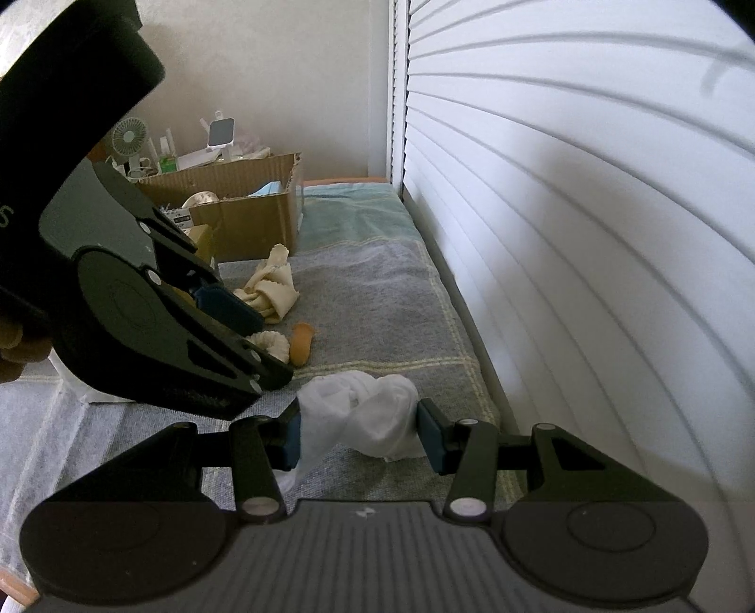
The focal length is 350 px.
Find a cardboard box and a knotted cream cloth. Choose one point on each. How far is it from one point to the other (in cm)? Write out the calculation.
Cardboard box: pixel (247, 226), depth ≈ 29.0 cm
Knotted cream cloth: pixel (268, 292), depth ≈ 23.5 cm
Difference across the image ≈ 7.4 cm
Depth difference = 29.0 − 23.5 = 5.5 cm
Total distance = √(difference across the image² + depth difference²) = √(7.4² + 5.5²) = 9.2 cm
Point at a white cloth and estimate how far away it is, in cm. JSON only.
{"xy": [368, 413], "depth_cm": 13.8}
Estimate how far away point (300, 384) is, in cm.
20.4
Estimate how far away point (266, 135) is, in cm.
88.5
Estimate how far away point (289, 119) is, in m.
0.864
